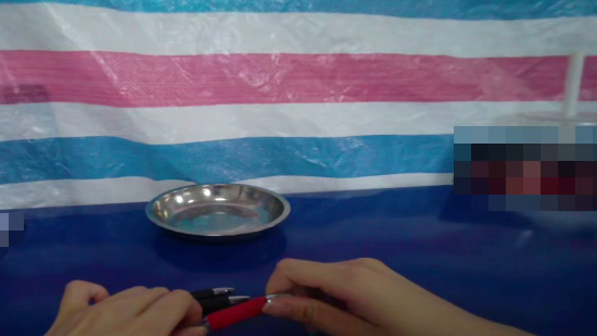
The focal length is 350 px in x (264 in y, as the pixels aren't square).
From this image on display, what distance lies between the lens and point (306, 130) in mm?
483

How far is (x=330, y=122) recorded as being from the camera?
0.490m

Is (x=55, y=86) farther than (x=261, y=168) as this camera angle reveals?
No

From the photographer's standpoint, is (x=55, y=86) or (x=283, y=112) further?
(x=283, y=112)

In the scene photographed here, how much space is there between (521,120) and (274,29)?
0.363m

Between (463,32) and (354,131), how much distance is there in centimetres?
19.8

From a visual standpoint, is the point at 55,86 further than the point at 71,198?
No

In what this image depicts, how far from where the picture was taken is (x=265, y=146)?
47.7 centimetres

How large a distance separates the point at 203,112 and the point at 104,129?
0.407 feet

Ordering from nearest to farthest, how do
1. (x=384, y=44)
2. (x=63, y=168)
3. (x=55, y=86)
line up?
1. (x=55, y=86)
2. (x=63, y=168)
3. (x=384, y=44)

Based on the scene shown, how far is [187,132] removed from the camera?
40.7 cm

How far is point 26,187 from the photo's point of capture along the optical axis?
39.6 centimetres

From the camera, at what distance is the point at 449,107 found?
54.9 cm

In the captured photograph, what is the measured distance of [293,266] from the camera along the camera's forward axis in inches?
7.55

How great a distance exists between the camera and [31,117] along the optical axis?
1.230ft

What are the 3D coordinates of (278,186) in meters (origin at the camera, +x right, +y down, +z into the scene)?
(-0.031, 0.035, 0.512)

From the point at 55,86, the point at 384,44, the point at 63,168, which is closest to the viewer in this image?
the point at 55,86

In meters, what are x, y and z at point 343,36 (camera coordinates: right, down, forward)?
(0.045, -0.199, 0.458)

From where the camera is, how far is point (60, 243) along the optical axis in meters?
0.438

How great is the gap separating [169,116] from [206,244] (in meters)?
0.194

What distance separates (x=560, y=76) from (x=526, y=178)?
24.8 cm

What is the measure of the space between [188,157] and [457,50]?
1.249 ft

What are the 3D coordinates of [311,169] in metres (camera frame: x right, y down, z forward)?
(0.015, 0.003, 0.503)
